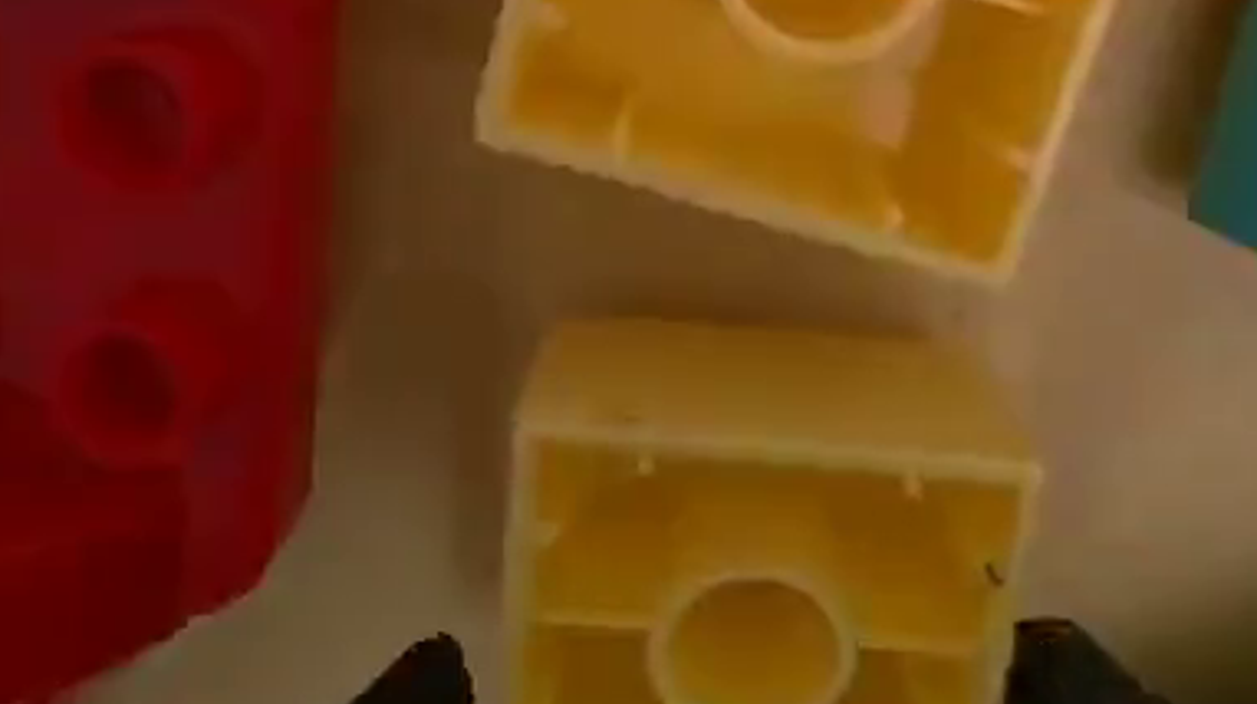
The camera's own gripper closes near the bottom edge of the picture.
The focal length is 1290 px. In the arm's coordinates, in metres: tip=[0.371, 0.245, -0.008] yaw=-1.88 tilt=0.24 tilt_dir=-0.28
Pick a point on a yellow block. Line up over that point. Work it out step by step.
Yellow block: at (761, 419)
Spot straight below the gripper: (748, 698)
Offset right in the picture ≈ 0.002 m
Offset up in the picture ≈ 0.025 m
Picture right, in the arm's axes = (cos(yaw), sin(yaw)) = (cos(-1.88), sin(-1.88)) = (-0.304, -0.953)
Picture up, in the arm's axes = (-sin(yaw), cos(yaw)) = (0.953, -0.304)
Move = offset right × picture right + offset up × picture up = 0.002 × (-0.304, -0.953) + 0.025 × (0.953, -0.304) = (0.023, -0.010) m
Goal = tip + move = (0.371, 0.245) + (0.023, -0.010) = (0.394, 0.235) m
Length of the move = √(0.023² + (-0.010)²) = 0.025 m
Already lined up (within 0.02 m)? 0.025 ≥ 0.02, so no
